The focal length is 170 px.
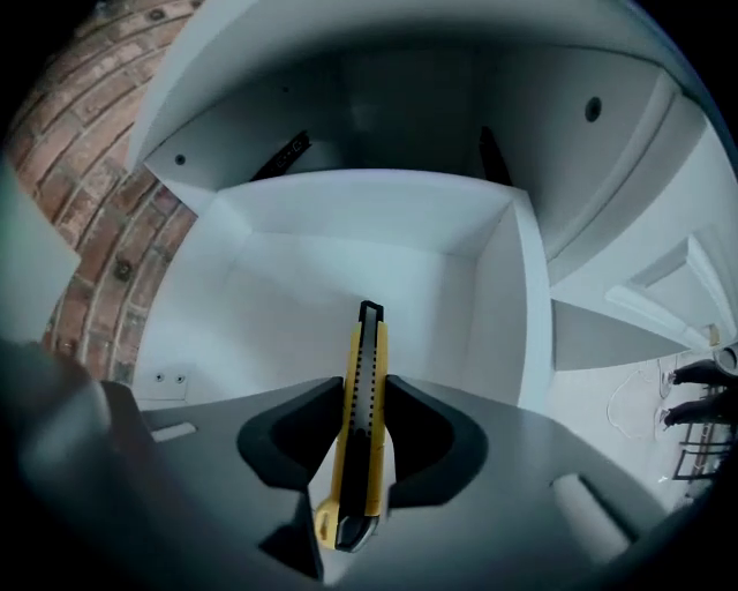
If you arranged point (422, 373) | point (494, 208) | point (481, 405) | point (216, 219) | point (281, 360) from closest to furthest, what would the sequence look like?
1. point (481, 405)
2. point (494, 208)
3. point (422, 373)
4. point (281, 360)
5. point (216, 219)

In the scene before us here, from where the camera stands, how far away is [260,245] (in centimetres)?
22.6

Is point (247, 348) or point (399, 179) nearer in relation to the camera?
point (399, 179)

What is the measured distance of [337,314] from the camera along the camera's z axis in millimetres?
170

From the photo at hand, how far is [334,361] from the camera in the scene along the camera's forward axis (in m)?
0.154

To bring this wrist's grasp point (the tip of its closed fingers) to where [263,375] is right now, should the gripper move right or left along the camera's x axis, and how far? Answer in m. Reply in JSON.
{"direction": "left", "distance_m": 0.104}

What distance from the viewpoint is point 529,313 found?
0.226ft

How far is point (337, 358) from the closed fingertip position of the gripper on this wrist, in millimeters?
53

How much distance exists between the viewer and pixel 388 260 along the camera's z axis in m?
0.181

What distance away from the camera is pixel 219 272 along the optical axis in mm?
206

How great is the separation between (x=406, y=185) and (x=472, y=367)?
0.150 m

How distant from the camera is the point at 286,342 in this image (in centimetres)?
16.8

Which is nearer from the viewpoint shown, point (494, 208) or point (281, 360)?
point (494, 208)

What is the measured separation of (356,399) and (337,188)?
0.514 feet

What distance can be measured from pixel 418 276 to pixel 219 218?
0.268 metres

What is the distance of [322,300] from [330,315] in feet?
0.064

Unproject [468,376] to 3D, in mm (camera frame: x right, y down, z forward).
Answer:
(83, 69, 123)

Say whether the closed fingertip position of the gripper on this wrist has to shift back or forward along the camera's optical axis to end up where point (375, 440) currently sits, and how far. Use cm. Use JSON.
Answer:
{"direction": "back", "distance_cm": 2.2}

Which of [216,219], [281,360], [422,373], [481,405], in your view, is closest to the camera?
[481,405]

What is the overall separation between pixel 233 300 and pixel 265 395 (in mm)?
189

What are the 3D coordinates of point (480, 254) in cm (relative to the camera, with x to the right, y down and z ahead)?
(10.9, -3.7, 15.1)

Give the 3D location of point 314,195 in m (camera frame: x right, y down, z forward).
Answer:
(-0.049, -0.088, 0.142)

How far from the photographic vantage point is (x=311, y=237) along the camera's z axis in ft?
0.668

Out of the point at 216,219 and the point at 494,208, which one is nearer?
the point at 494,208

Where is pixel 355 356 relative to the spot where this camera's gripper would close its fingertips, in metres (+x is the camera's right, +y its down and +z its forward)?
(-0.001, -0.012, 0.003)

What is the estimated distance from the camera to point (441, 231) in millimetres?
142

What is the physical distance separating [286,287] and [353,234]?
0.098 meters
